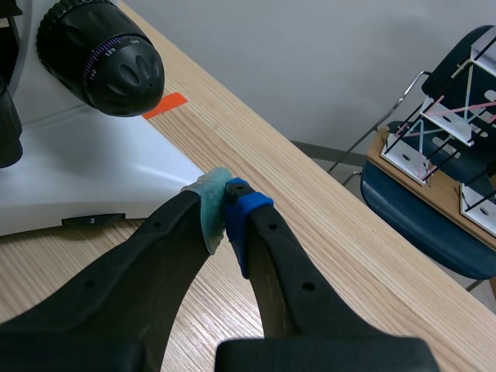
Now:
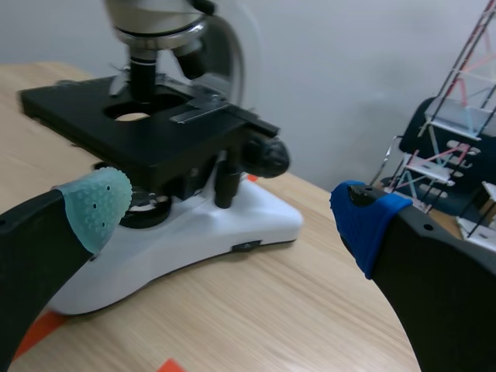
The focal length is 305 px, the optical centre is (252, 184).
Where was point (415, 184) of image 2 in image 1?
[425, 136]
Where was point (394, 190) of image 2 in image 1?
[399, 138]
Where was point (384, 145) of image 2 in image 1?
[406, 82]
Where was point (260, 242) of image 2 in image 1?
[125, 215]
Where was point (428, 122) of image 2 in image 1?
[471, 60]
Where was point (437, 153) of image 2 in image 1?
[466, 105]
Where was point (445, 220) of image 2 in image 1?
[447, 186]
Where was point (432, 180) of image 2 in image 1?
[449, 136]
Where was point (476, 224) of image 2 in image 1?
[482, 197]
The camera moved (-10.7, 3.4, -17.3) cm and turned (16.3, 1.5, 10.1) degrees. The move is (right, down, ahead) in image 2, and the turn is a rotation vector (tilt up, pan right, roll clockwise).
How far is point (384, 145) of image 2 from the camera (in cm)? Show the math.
In image 1: (406, 82)
Lens distortion: small
Corrected for the turn = (406, 82) rotated by (-16.3, -1.5, -10.1) degrees = (376, 150)
Disparity in x = 376 - 384 = -8 px, too small to triangulate
Depth by eye ≈ 141.3 cm
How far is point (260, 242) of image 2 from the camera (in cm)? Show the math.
In image 1: (125, 215)
Lens distortion: small
Corrected for the turn = (125, 215) rotated by (-16.3, -1.5, -10.1) degrees = (120, 334)
Disparity in x = 120 - 260 = -140 px
Pixels from centre = 120 - 252 = -132 px
Depth = (focal length · move right - pixels from centre · move ahead) / disparity = (305 · (-10.7) - (-132) · (-17.3)) / (-140) = (-3263.5 - 2283.6) / (-140) = -5547.1 / (-140) = 39.6 cm
